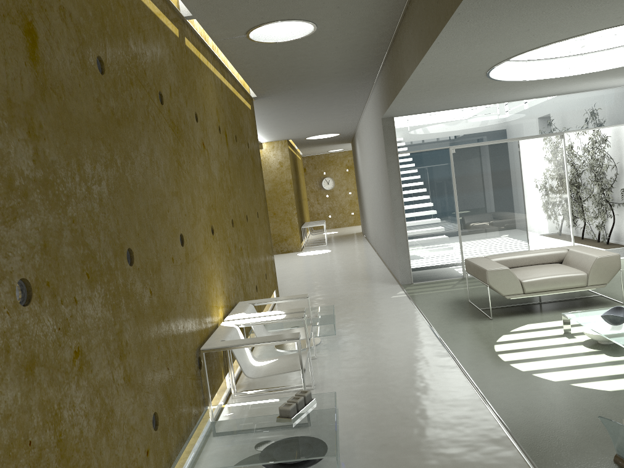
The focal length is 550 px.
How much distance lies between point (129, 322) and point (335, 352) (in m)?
3.22

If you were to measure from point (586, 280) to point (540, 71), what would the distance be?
8.58ft

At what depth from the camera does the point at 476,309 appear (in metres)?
6.70

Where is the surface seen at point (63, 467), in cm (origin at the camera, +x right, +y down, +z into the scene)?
(-91, 85, 200)

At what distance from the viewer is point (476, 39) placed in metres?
4.33

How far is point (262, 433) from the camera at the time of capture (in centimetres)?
321

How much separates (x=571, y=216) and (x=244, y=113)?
5.34 meters

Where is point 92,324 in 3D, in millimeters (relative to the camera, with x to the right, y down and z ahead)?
(-949, 391, 2361)

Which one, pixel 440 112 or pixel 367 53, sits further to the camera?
pixel 440 112

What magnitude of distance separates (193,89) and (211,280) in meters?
1.70

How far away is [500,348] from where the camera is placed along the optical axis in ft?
16.8

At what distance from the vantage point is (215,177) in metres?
5.29

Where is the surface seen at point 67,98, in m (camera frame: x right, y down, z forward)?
(-1.07, -0.59, 2.39)

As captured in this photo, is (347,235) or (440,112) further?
(347,235)

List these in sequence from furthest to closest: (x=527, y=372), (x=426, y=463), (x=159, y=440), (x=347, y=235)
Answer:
(x=347, y=235), (x=527, y=372), (x=426, y=463), (x=159, y=440)

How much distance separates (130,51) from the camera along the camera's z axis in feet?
10.8

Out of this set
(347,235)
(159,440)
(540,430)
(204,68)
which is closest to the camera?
(159,440)

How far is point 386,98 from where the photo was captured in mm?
7735

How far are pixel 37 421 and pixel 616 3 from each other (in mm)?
4259

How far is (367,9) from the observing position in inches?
202

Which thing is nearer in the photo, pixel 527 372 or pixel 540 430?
pixel 540 430

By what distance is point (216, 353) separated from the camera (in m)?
4.45

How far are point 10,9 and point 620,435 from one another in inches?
134
